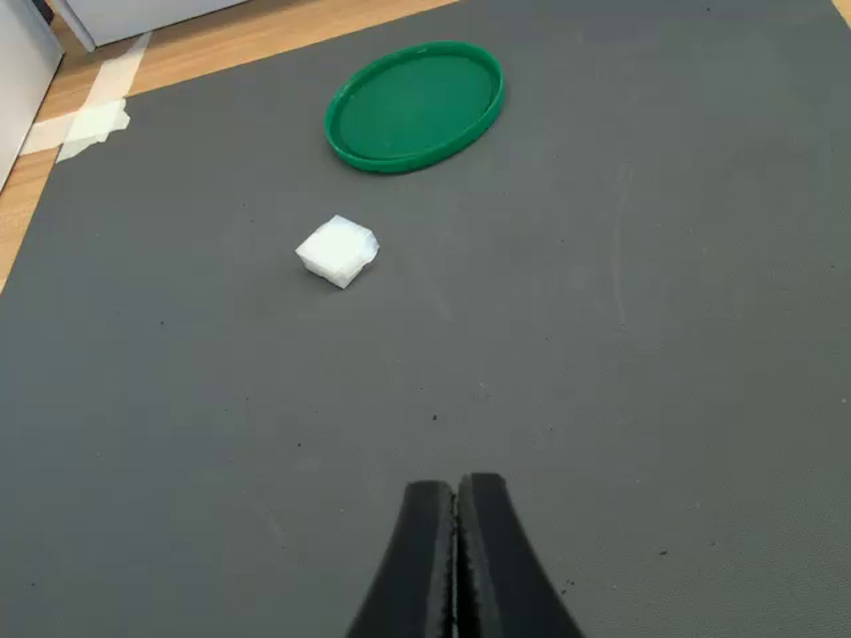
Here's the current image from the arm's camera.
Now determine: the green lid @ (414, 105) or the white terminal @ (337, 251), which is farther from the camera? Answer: The farther one is the green lid.
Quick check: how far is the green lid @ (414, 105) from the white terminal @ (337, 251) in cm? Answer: Just about 9.8 centimeters.
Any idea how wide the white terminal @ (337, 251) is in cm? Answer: It measures about 2.6 centimeters.
